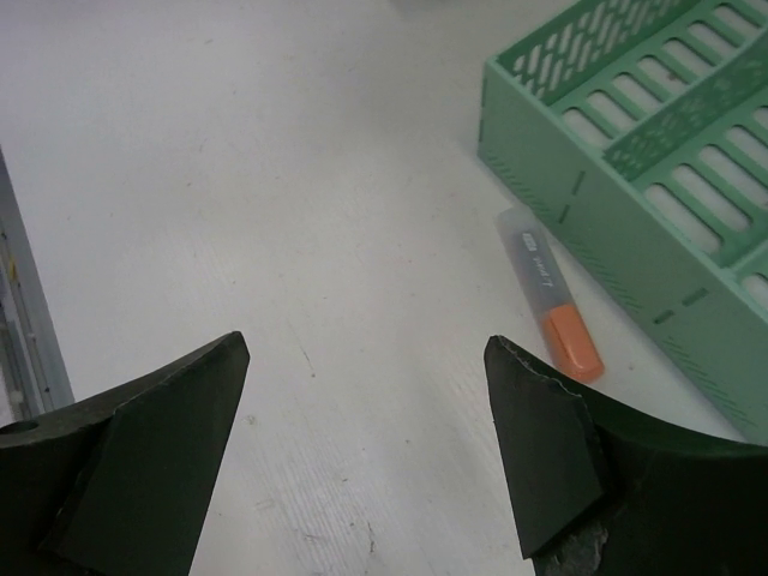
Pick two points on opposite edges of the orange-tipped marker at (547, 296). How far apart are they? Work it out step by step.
True size: about 2.5 cm
Edges: (529, 305), (567, 288)
Size in pixels = sqrt((567 - 529)^2 + (305 - 288)^2) = 42 px
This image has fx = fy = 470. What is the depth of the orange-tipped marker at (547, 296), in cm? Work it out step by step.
Depth = focal length * true size / size in pixels = 470 * 2.5 / 42 = 28.0 cm
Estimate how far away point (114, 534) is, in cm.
8.0
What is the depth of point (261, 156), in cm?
36.3
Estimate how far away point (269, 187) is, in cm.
35.3
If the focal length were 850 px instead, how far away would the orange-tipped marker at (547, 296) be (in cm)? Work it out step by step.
Depth = focal length * true size / size in pixels = 850 * 2.5 / 42 = 50.6 cm
